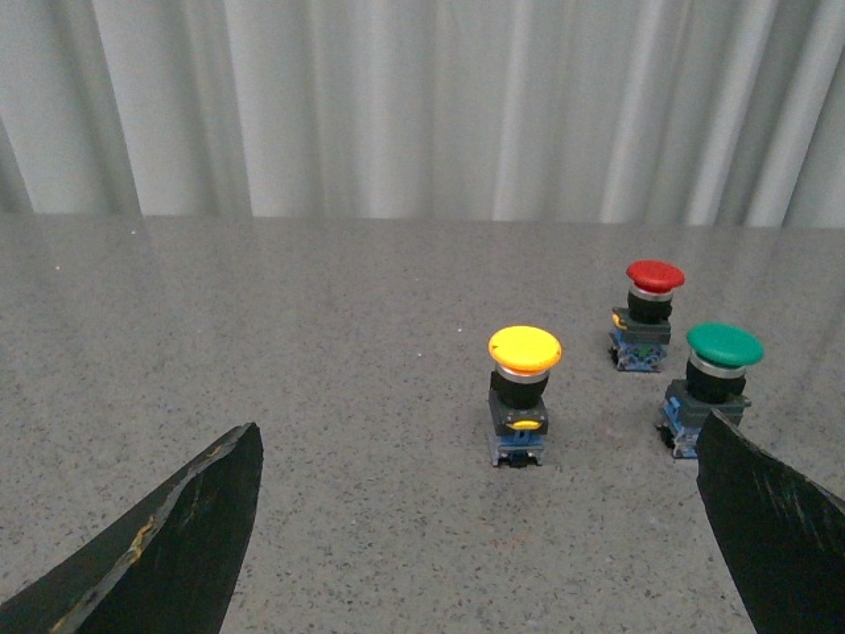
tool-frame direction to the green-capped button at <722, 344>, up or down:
down
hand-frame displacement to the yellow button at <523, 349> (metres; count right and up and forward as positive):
[0.045, -0.082, 0.158]
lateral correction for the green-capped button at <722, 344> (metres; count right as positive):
0.157
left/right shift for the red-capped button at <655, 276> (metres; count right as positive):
0.150
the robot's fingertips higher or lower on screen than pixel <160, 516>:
higher
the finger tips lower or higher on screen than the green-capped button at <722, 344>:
lower
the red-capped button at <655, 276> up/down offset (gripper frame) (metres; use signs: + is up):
-0.080
